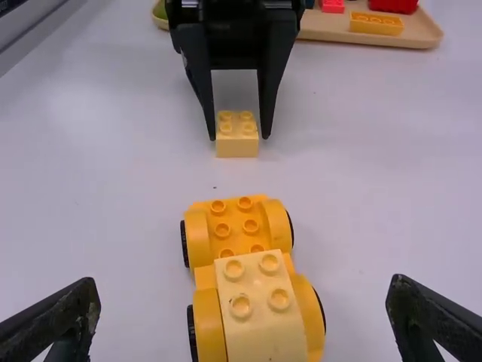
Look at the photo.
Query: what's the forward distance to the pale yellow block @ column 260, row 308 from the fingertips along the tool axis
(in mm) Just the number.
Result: 16
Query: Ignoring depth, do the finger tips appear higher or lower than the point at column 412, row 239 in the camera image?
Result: lower
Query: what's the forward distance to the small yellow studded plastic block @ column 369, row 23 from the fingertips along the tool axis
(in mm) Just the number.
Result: 333
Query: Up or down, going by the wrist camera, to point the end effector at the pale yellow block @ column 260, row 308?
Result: down
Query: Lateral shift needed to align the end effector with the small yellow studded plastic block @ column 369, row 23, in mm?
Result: right: 151
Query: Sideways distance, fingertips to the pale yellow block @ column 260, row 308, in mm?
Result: right: 7
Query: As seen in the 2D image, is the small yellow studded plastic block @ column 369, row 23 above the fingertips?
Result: yes
